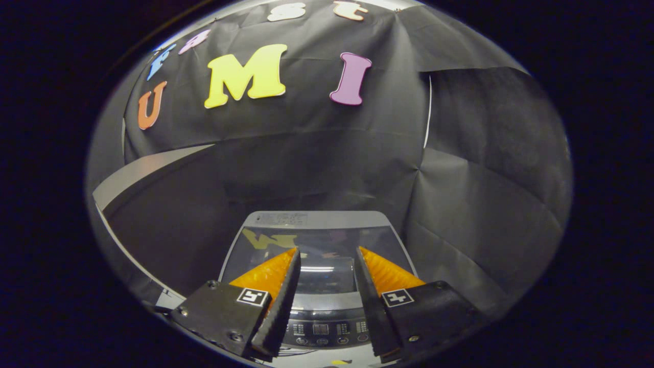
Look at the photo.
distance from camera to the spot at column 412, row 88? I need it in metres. approximately 0.422 m
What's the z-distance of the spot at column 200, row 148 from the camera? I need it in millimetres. approximately 426 mm
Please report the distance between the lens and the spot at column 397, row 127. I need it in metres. approximately 0.495 m
